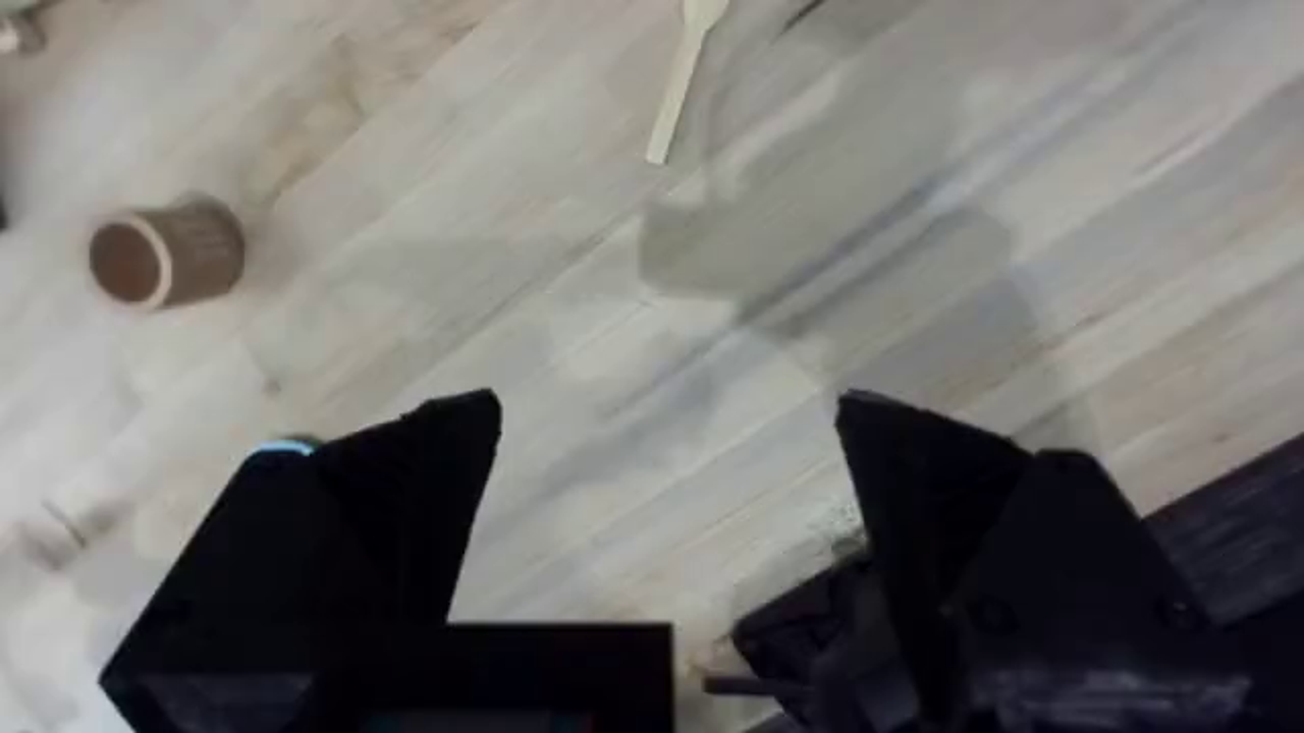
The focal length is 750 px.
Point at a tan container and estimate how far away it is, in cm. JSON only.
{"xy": [166, 251], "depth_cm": 40.9}
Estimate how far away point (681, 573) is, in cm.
48.0
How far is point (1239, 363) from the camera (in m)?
0.41
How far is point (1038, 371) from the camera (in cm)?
42.3
